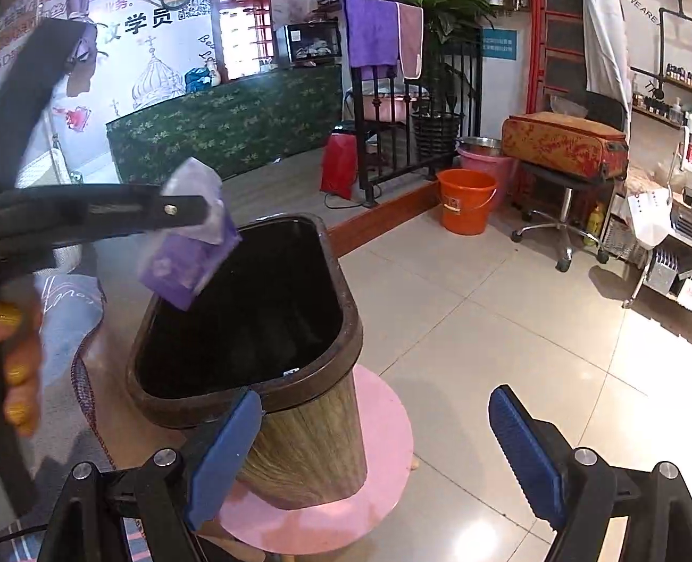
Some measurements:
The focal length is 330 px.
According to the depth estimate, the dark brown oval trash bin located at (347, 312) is 24.9 cm from the camera.
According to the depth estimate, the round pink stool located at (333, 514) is 37.3 cm from the camera.
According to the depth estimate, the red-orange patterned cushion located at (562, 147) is 97.8 cm from the camera.
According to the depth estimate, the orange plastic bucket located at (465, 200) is 138.5 cm from the camera.
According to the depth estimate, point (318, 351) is 54.4 cm from the camera.
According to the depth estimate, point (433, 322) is 105.8 cm from the camera.
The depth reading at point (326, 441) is 27.0 cm.
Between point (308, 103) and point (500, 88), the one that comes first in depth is point (500, 88).
